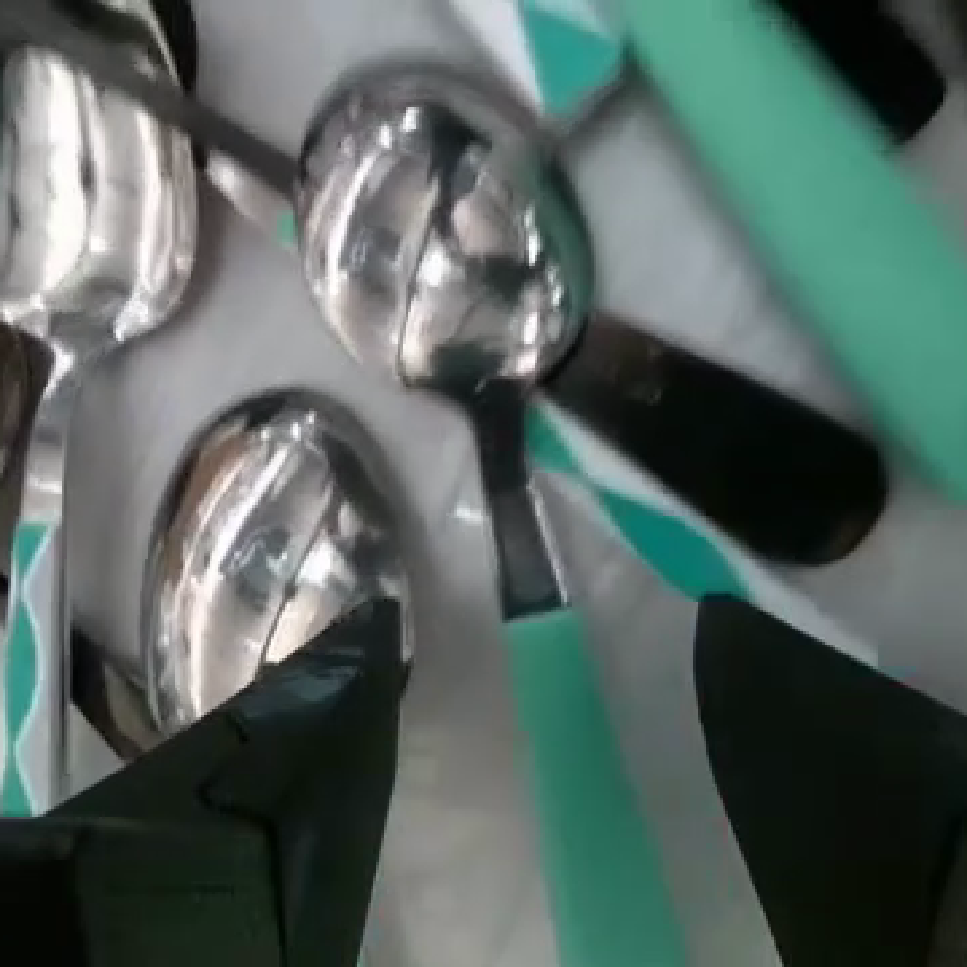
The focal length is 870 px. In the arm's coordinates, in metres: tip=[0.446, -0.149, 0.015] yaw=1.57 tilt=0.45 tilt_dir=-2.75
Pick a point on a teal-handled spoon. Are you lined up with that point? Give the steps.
Teal-handled spoon: pixel (570, 740)
Where the gripper would land: (537, 641)
Offset right in the image ~ 0.004 m
Offset up in the image ~ -0.012 m
Image right, in the arm's axes = (cos(yaw), sin(yaw)) = (cos(1.57), sin(1.57)) = (0.001, 1.000)
Image up, in the arm's axes = (-sin(yaw), cos(yaw)) = (-1.000, 0.001)
Move = offset right * image right + offset up * image up = 0.004 * (0.001, 1.000) + (-0.012) * (-1.000, 0.001) = (0.012, 0.004) m
New position = tip + move = (0.446, -0.149) + (0.012, 0.004) = (0.458, -0.145) m
Length of the move = sqrt(0.012**2 + 0.004**2) = 0.013 m
Lined up (within 0.02 m)? 0.013 < 0.02, so yes
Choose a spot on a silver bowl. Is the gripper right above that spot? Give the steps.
Silver bowl: pixel (275, 549)
Where the gripper would land: (537, 641)
Offset right in the image ~ -0.036 m
Offset up in the image ~ 0.012 m
Image right, in the arm's axes = (cos(yaw), sin(yaw)) = (cos(1.57), sin(1.57)) = (0.001, 1.000)
Image up, in the arm's axes = (-sin(yaw), cos(yaw)) = (-1.000, 0.001)
Move = offset right * image right + offset up * image up = -0.036 * (0.001, 1.000) + 0.012 * (-1.000, 0.001) = (-0.012, -0.036) m
New position = tip + move = (0.446, -0.149) + (-0.012, -0.036) = (0.434, -0.185) m
Length of the move = sqrt((-0.012)**2 + (-0.036)**2) = 0.038 m
Lined up (within 0.02 m)? 0.038 >= 0.02, so no
